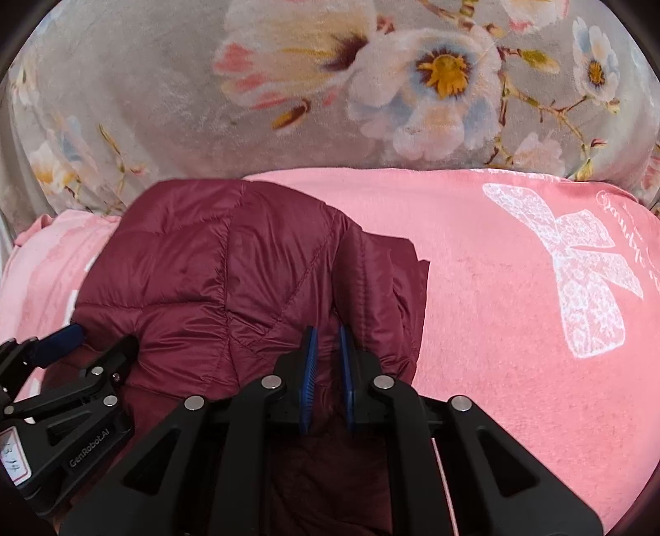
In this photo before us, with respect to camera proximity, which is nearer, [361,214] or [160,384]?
[160,384]

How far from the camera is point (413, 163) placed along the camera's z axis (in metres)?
0.324

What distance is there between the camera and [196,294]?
4.43 inches

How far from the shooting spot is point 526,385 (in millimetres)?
113

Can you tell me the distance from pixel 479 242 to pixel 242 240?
20.2 cm

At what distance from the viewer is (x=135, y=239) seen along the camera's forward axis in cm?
13.6

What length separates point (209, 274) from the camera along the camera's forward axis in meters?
0.116

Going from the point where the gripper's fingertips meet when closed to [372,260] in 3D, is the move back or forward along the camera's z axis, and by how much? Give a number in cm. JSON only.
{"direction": "back", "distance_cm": 2.0}

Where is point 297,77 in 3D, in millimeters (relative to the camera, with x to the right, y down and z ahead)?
(-34, -204, 217)

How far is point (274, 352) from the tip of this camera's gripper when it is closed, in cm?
3.3

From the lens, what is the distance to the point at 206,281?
115 mm

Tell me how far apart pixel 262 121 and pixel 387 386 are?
0.980ft

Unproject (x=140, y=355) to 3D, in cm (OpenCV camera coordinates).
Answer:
(-10.4, 4.9, 10.4)

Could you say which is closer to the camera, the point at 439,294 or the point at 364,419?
the point at 364,419

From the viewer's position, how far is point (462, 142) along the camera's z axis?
0.289m

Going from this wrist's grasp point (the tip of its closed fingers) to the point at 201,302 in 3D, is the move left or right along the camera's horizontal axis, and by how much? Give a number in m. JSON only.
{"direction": "left", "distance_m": 0.064}

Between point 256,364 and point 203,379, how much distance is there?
0.027 metres

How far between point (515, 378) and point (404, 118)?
0.298 metres

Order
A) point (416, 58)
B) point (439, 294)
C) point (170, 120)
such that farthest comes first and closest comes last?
point (170, 120) → point (416, 58) → point (439, 294)

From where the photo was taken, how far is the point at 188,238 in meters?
0.129

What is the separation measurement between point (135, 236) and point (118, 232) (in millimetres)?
34

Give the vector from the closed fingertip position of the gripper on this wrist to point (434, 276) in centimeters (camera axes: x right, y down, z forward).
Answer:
(8.0, -3.0, 5.5)

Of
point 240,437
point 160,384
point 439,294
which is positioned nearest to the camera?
point 240,437

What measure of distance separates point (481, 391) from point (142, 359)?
0.639 ft

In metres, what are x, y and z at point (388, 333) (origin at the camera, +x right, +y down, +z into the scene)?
(0.024, 0.027, 0.099)

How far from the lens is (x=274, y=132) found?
0.276 m

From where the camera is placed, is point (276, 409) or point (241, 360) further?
point (241, 360)
